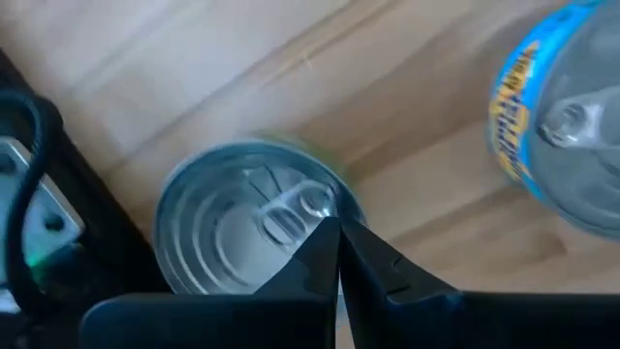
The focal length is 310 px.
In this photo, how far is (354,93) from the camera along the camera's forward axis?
136 mm

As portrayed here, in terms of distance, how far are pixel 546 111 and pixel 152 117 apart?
159 millimetres

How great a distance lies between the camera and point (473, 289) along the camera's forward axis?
16.0 centimetres

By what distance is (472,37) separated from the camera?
12.5 centimetres

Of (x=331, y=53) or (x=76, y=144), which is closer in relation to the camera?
(x=331, y=53)

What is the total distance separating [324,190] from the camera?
0.14m

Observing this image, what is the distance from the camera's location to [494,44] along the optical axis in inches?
4.91

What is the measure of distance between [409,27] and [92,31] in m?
0.14

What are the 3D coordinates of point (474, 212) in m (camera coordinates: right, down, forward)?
(0.076, 0.017, 0.147)

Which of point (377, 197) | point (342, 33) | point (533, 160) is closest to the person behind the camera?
point (533, 160)

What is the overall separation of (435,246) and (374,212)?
0.116ft

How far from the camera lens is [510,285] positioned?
0.16 metres

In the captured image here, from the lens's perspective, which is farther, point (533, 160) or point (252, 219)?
point (252, 219)

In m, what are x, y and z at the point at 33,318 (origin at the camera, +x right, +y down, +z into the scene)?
(-0.106, 0.054, 0.119)

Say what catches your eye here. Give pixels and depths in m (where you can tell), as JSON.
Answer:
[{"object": "silver tin", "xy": [232, 228], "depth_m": 0.151}, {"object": "blue label", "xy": [518, 105]}]

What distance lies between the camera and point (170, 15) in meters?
0.13

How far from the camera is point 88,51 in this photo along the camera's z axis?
142mm

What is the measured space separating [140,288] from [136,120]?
0.273 feet
